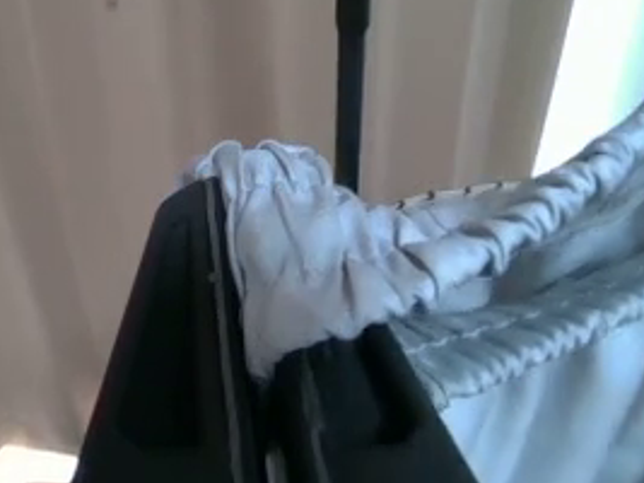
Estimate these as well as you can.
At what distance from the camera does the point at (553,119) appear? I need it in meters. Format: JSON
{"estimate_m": 1.493}
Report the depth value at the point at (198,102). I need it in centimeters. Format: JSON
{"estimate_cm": 94.5}
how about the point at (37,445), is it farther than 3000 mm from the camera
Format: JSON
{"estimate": false}
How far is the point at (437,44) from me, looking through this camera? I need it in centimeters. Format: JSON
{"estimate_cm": 118.0}
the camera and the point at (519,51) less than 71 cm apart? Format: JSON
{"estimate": false}
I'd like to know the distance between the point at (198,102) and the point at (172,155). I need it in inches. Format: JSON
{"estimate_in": 2.9}
